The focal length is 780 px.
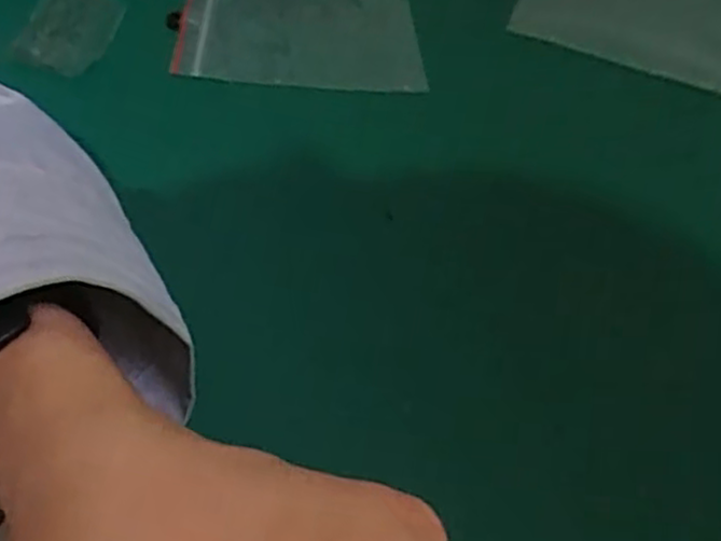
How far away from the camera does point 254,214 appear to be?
1.203 ft

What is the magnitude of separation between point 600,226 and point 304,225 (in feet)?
0.427

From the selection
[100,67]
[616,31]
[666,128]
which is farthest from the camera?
[616,31]

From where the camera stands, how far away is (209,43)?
1.162ft

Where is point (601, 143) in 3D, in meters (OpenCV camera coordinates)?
(0.104, -0.056, 0.363)

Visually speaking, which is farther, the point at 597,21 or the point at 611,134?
the point at 597,21

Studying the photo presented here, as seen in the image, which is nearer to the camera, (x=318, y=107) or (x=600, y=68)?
(x=318, y=107)

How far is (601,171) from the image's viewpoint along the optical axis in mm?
361

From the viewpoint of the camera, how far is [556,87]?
376 mm

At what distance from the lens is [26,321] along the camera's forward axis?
17.9 cm

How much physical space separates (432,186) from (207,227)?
10.8 centimetres

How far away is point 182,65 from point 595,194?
0.191m

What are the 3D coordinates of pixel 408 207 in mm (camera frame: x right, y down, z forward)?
(20, -28, 355)

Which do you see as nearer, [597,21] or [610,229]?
[610,229]

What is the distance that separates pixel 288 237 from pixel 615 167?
0.148 meters

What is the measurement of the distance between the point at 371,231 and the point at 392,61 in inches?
3.11

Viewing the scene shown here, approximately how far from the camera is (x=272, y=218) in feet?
1.205

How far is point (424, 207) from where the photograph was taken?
35.4cm

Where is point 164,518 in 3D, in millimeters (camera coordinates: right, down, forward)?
(-35, 44, 134)

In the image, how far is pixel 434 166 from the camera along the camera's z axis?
0.346 metres

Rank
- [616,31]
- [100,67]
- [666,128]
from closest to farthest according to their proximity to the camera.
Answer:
[100,67], [666,128], [616,31]

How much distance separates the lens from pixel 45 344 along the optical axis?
0.569 ft

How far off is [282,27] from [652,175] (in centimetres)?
17.8
